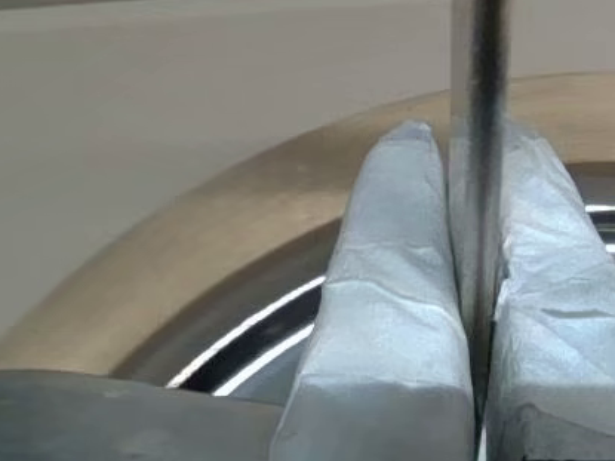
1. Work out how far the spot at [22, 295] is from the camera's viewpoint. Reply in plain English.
The depth of the spot at [22, 295] is 23.5 cm.
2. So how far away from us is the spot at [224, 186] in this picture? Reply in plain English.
The scene depth at the spot at [224, 186] is 23.2 cm.
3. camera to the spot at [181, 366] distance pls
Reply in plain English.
Along the camera's viewing axis, the spot at [181, 366] is 20.6 cm out.
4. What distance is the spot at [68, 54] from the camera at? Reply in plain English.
The depth of the spot at [68, 54] is 28.1 cm.
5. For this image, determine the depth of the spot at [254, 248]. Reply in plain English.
The range from the camera to the spot at [254, 248] is 22.0 cm.
